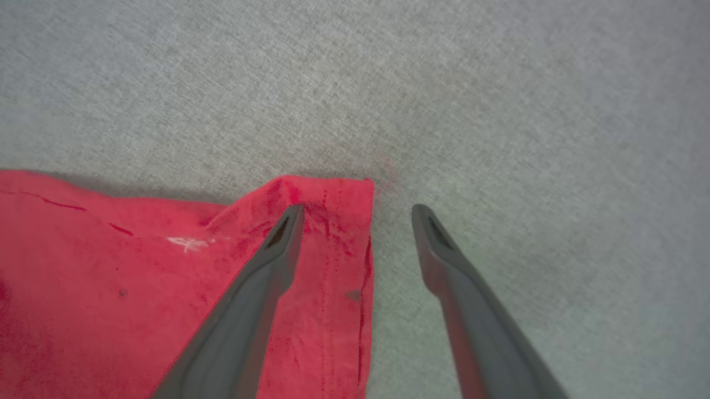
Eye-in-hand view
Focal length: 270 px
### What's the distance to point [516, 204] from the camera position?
approximately 0.125 m

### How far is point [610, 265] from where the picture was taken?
approximately 0.135 m

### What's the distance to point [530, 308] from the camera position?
approximately 0.134 m

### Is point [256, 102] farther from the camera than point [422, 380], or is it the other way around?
point [422, 380]

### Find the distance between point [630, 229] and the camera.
approximately 0.133 m

